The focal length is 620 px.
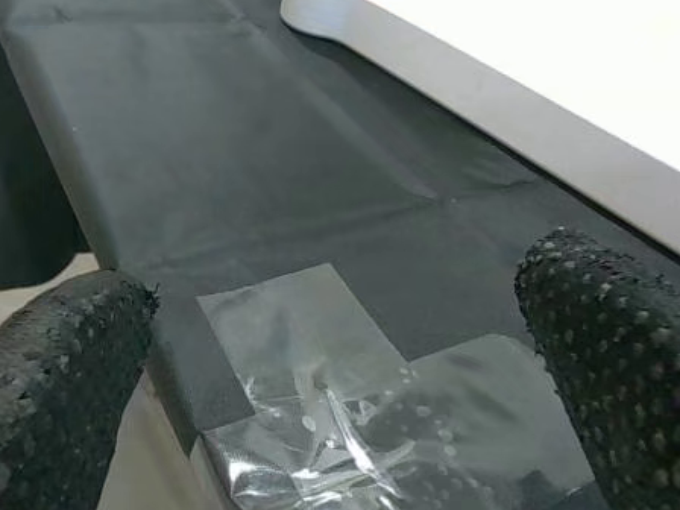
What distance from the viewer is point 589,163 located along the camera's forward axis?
1.070 feet

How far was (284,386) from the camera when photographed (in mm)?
181

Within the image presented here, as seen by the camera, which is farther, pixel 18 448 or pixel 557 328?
pixel 557 328

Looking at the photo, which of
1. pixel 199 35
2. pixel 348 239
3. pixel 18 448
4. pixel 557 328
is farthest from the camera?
pixel 199 35

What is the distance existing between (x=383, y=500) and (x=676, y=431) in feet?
0.339

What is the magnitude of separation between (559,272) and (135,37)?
295mm

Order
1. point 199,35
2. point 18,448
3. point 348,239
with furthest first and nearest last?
point 199,35 → point 348,239 → point 18,448

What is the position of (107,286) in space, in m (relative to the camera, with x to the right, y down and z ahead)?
(-0.033, 0.004, 0.087)

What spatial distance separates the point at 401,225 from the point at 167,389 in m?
0.117

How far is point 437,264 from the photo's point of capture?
9.38 inches

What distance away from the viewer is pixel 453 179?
11.48 inches

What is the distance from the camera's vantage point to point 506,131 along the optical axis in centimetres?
34.8

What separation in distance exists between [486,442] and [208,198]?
5.12 inches

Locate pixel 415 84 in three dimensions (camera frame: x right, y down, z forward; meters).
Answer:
(0.044, -0.101, 0.368)

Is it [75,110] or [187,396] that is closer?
[187,396]

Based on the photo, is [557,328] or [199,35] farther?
[199,35]

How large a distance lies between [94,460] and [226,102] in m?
0.237

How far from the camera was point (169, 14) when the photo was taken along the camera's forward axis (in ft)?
1.159

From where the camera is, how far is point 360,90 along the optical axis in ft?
1.106

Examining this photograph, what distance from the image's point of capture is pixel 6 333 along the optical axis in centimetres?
7.3

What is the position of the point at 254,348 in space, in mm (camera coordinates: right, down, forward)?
(-26, 28, 188)

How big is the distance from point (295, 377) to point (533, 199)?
167 mm

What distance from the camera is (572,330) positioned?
88 mm
